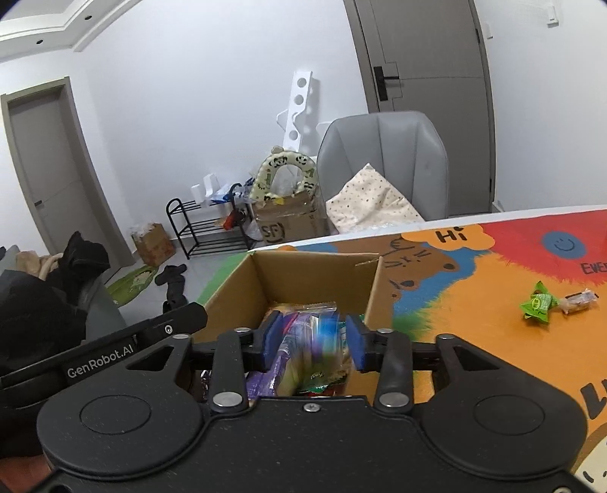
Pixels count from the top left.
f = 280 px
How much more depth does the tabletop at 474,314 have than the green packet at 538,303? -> 2.1 inches
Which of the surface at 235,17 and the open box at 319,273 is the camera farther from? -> the surface at 235,17
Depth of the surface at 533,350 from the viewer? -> 8.9 inches
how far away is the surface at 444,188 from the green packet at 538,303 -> 27.1 inches
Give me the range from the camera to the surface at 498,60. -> 45.0 inches
